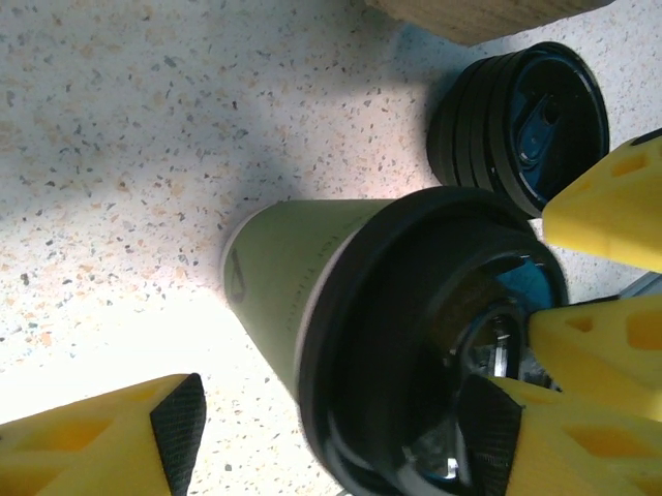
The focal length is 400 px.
> What is the distance between the camera and the surface at column 21, row 256? Give it in centimetres. A rough figure will do. Answer in JSON.
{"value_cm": 14}
> How far is the surface at column 11, row 364 from me, looking through this camera? Give it in centimetres. A rough figure will do. Answer in JSON.
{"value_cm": 15}
> which one closer to camera, the surface at column 489, row 98 or the surface at column 20, row 437? Answer in JSON.
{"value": "surface at column 20, row 437"}
> Looking at this photo, what's the depth of the surface at column 379, row 68? Give it in centimetres. A rough figure will do. Answer in JSON.
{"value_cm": 21}
> Say the depth of the surface at column 336, row 470. Give it in centimetres. A rough figure will do. Answer in JSON.
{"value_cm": 9}
